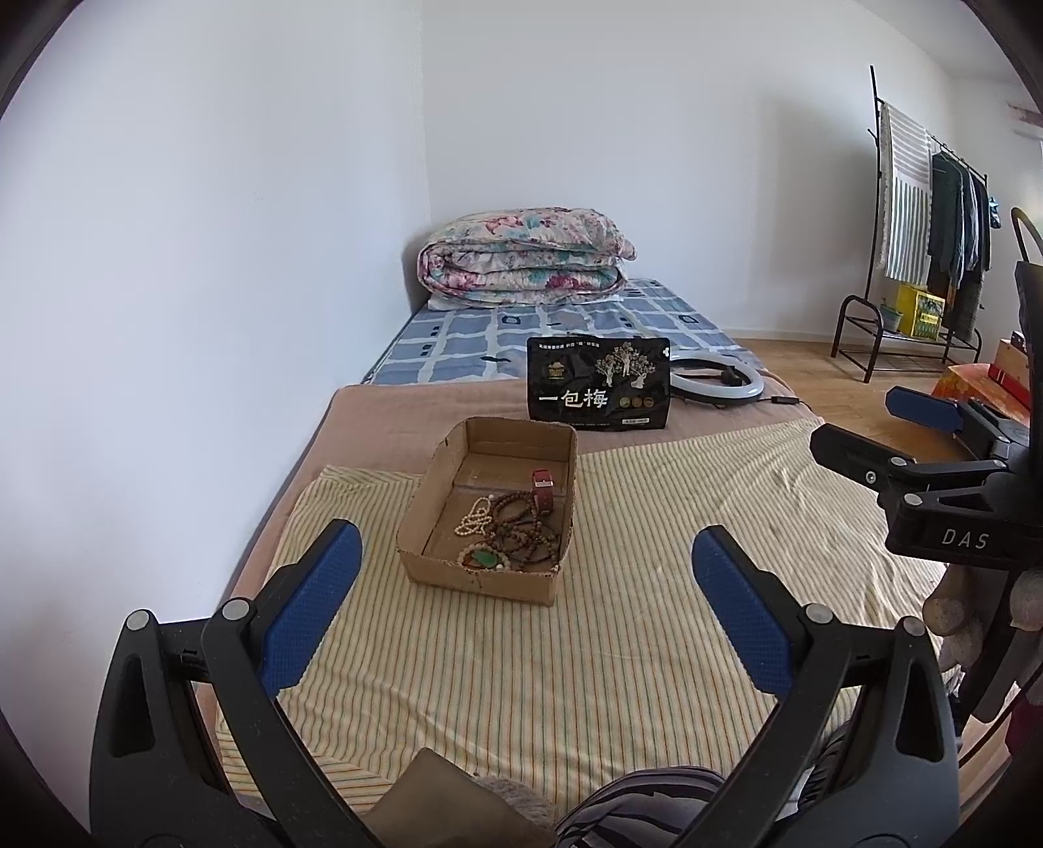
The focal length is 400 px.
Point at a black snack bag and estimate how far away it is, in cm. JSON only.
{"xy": [585, 381], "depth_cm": 64.4}
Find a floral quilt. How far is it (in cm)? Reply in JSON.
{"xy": [552, 254], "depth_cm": 128.5}
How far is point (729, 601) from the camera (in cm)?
8.6
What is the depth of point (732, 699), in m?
0.261
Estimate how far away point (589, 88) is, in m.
1.341
